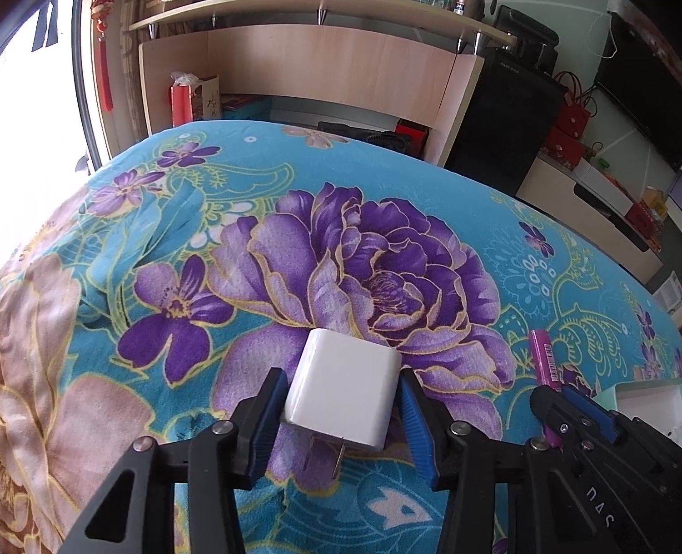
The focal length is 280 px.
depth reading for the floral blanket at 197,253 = 6.1 inches
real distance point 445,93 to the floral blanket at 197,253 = 48.8 inches
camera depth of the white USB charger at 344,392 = 3.9 inches
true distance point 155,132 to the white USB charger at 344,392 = 54.3 inches
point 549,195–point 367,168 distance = 48.7 inches
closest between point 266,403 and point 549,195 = Point 266,403
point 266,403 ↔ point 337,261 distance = 4.1 inches
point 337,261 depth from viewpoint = 6.8 inches
